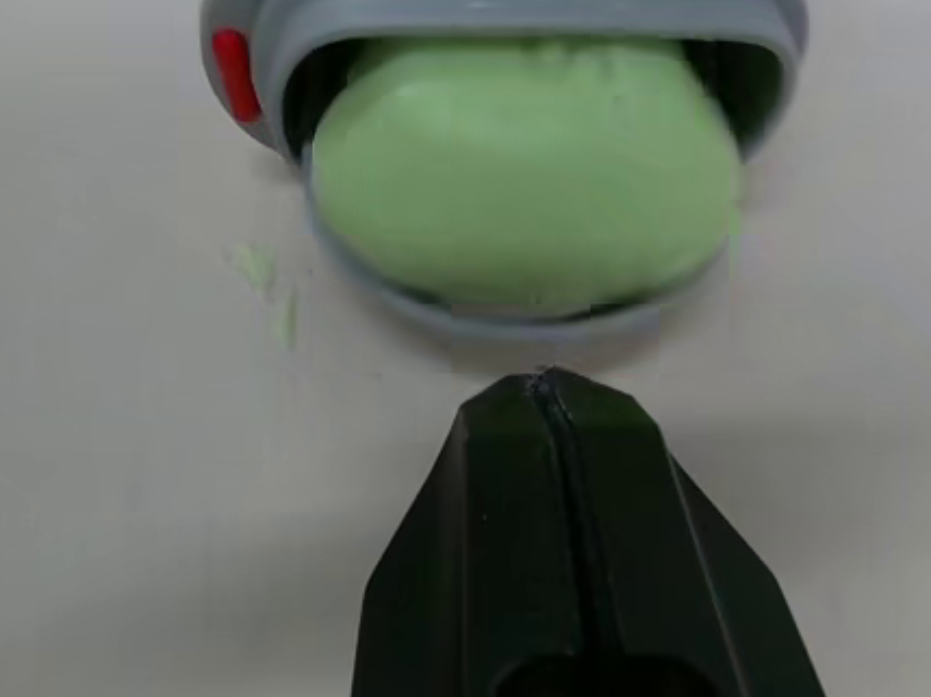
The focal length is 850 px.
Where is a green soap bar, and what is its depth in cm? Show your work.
Position in the image: (517, 168)
Opposite edges: (311, 180), (743, 180)
Apparent size = 743 - 311 = 432 px
True size ≈ 5.1 cm
Distance from the camera = focal length * true size / apparent size = 850 * 5.1 / 432 = 10.0 cm
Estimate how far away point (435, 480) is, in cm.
8.1
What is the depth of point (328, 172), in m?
0.098
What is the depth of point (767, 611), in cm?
6.2
